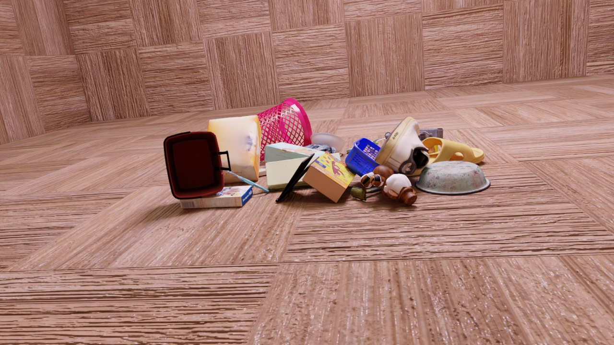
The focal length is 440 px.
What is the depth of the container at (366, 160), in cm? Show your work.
Endpoints: (353, 143), (385, 184)
True span ≈ 11.9 cm
Span in the image = √((385 − 353)² + (184 − 143)²) = 52 px
Distance = focal length × true span / span in the image = 440 × 11.9 / 52 = 100.7 cm
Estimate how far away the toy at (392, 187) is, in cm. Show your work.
Endpoints: (362, 176), (416, 199)
True span ≈ 11.9 cm
Span in the image = √((416 − 362)² + (199 − 176)²) = 59 px
Distance = focal length × true span / span in the image = 440 × 11.9 / 59 = 88.7 cm
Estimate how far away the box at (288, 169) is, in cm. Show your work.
Endpoints: (266, 168), (340, 158)
True span ≈ 18.4 cm
Span in the image = √((340 − 266)² + (168 − 158)²) = 75 px
Distance = focal length × true span / span in the image = 440 × 18.4 / 75 = 107.9 cm
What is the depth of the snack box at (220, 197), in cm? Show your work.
Endpoints: (179, 201), (252, 195)
True span ≈ 16.8 cm
Span in the image = √((252 − 179)² + (201 − 195)²) = 73 px
Distance = focal length × true span / span in the image = 440 × 16.8 / 73 = 101.3 cm
